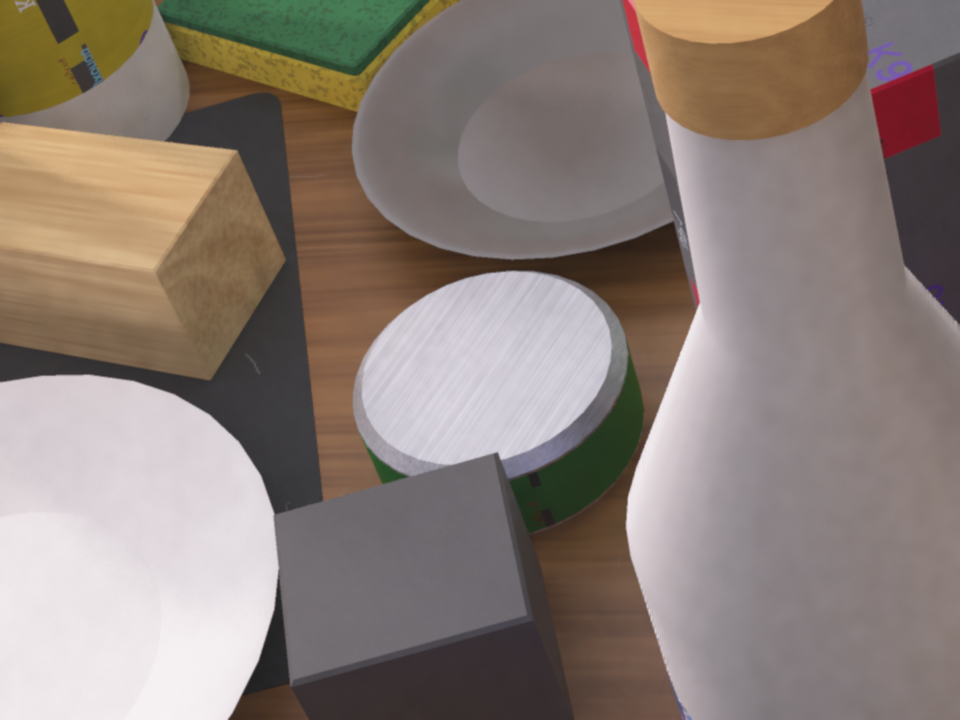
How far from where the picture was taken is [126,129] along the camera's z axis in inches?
29.93

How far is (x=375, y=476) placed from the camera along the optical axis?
636mm

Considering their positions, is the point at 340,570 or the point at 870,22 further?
the point at 340,570

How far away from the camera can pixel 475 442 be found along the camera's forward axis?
588mm

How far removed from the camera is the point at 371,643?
52.1 centimetres

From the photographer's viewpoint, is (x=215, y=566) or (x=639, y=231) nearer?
(x=215, y=566)

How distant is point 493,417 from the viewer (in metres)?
0.592

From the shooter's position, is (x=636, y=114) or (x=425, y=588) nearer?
(x=425, y=588)

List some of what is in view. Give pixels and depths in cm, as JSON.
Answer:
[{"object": "can", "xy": [505, 390], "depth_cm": 59.8}, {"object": "block", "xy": [129, 248], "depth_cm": 65.4}]

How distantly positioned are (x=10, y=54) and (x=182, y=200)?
0.107 m

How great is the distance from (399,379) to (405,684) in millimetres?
117

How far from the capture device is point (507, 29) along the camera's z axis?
751 millimetres

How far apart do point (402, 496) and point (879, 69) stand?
196 millimetres

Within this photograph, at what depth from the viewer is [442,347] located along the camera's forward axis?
617mm

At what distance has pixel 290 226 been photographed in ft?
2.379

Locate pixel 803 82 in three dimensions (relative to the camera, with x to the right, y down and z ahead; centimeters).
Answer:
(4.3, -3.7, 26.8)

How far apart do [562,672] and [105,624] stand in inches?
5.80

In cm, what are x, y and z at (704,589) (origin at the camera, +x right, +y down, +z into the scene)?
(3.7, 3.8, 33.4)
